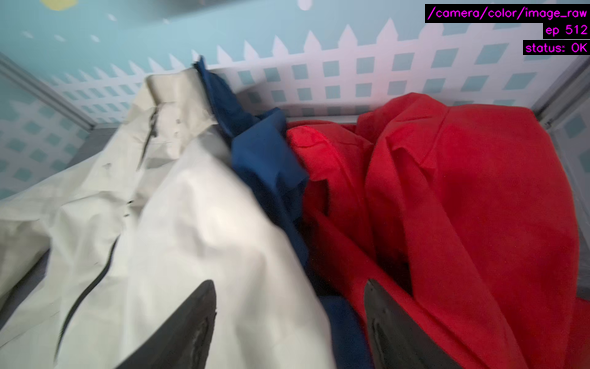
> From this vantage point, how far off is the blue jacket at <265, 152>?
Approx. 18.2cm.
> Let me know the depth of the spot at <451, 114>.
Approx. 16.4cm.
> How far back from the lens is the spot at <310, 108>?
Approx. 48.7cm.
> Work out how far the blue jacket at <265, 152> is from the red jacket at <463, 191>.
Approx. 15.7cm.
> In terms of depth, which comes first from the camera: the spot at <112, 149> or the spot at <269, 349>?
The spot at <269, 349>.
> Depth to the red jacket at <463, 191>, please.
Approx. 15.4cm.
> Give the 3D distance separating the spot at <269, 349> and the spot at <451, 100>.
Approx. 48.8cm.
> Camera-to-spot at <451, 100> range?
Approx. 40.0cm.
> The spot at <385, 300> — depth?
Approx. 7.8cm.
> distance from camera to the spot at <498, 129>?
Approx. 15.2cm.
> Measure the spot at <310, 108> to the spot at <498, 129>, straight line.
Approx. 37.3cm.
